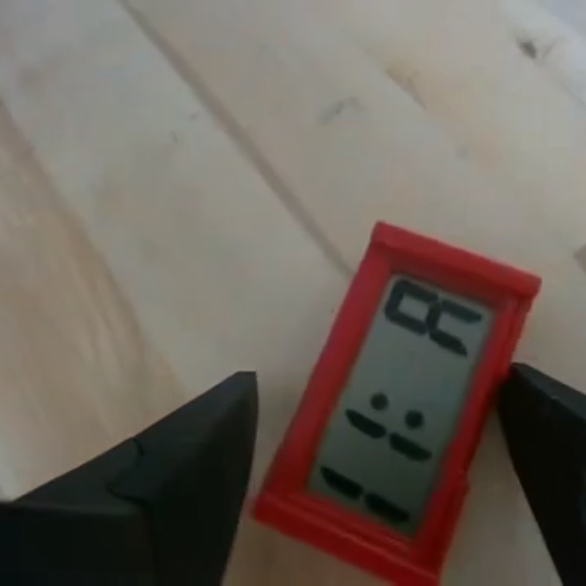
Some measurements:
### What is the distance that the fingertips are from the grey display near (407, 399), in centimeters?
Roughly 0.9 cm.

